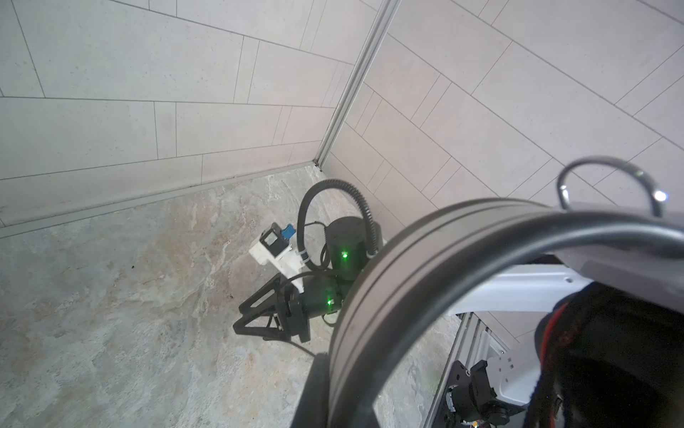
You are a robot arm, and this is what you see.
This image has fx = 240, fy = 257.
- estimated depth of the spot at (x=364, y=41): 27.3 inches
- estimated depth of the spot at (x=81, y=63): 13.5 inches
- estimated depth of the spot at (x=137, y=189): 20.9 inches
- estimated depth of the spot at (x=613, y=231): 2.1 inches
- estimated depth of the spot at (x=442, y=150): 27.0 inches
- estimated depth of the spot at (x=50, y=26): 11.9 inches
